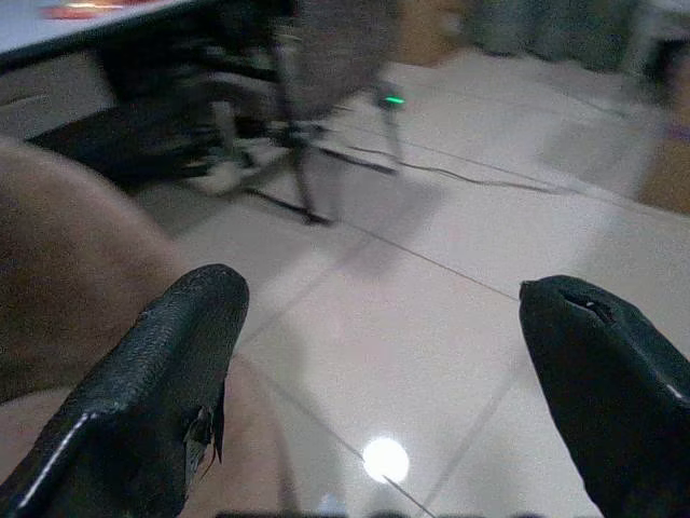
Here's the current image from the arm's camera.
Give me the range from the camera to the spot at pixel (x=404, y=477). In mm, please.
around 821 mm
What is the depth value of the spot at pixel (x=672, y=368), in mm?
around 63 mm
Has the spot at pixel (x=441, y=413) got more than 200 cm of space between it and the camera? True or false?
false
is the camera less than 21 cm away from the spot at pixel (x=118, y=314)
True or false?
false
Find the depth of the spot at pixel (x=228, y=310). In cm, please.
around 8.8 cm
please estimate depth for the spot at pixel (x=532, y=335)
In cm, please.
around 9.6 cm
